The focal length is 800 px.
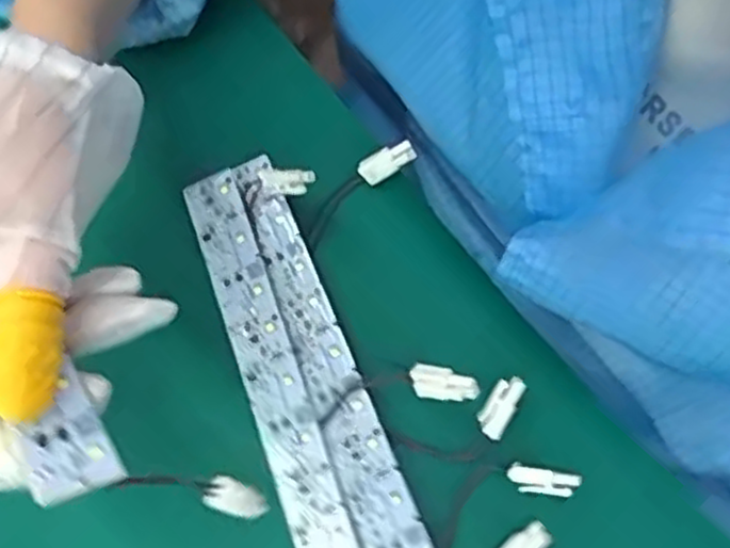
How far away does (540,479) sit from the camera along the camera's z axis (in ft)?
1.053

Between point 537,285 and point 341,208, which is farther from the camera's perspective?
point 341,208

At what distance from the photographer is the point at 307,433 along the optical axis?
1.070 feet

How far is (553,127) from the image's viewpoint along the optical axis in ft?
0.879

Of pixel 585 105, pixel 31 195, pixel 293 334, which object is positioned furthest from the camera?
pixel 293 334

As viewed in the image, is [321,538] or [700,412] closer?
[321,538]

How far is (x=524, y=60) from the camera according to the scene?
0.859 ft

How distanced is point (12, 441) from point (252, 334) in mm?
130

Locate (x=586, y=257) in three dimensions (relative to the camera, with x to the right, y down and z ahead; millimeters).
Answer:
(77, -6, 281)

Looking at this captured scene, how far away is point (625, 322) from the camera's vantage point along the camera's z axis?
0.284 meters

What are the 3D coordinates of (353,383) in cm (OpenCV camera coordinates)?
(-0.5, 4.5, 33.4)

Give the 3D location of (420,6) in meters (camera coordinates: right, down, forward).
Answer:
(0.023, -0.110, 0.329)

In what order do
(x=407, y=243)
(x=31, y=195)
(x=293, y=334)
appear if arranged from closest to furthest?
(x=31, y=195) < (x=293, y=334) < (x=407, y=243)

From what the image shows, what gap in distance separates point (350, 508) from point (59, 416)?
136 millimetres

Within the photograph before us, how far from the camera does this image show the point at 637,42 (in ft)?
0.795

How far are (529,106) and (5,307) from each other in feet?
0.572

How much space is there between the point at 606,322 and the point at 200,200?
0.584 ft

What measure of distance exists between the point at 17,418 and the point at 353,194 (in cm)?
19.5

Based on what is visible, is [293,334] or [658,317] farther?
[293,334]

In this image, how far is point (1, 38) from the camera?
0.246m

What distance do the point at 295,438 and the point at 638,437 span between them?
16.4 cm

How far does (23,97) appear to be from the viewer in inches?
9.33

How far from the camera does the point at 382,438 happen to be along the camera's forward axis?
0.329 metres
